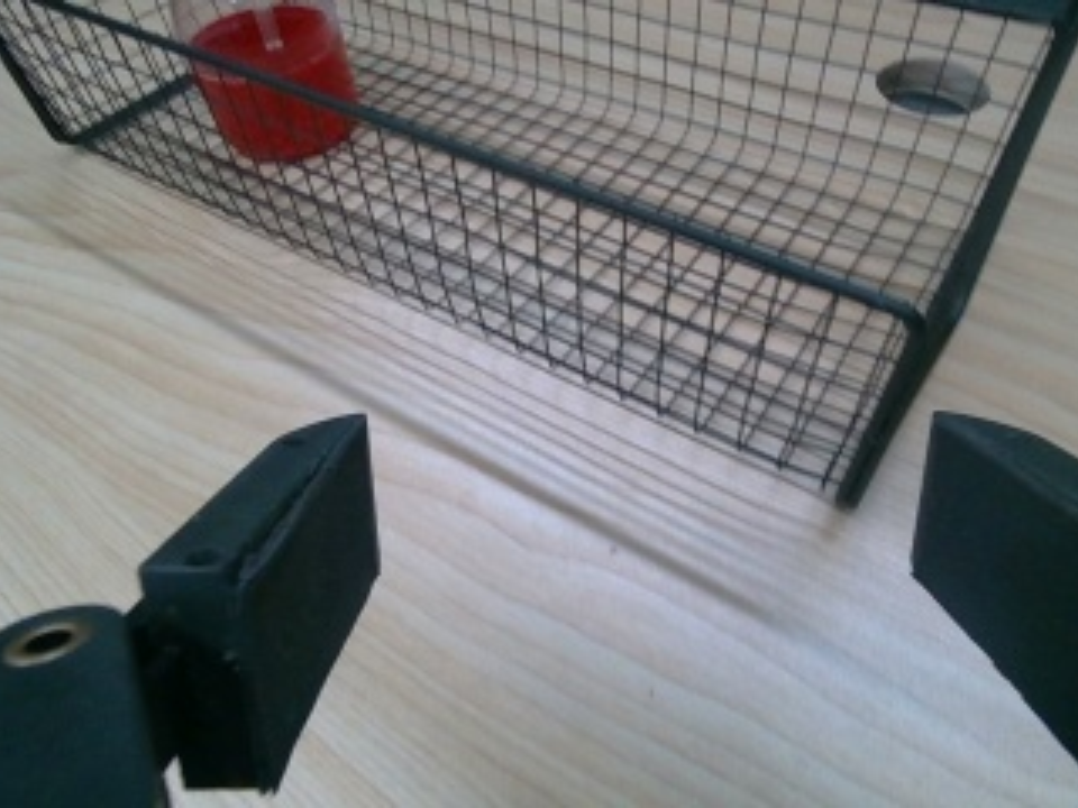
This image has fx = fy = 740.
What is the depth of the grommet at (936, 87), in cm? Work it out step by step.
Physical size ≈ 4.9 cm
Endpoints: (877, 87), (988, 87)
Size in the image = 988 − 877 = 111 px
Depth = focal length × physical size ÷ size in the image = 740 × 4.9 ÷ 111 = 32.7 cm
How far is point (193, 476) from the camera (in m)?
0.226
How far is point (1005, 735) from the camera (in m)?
0.172
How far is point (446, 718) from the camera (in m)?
0.180
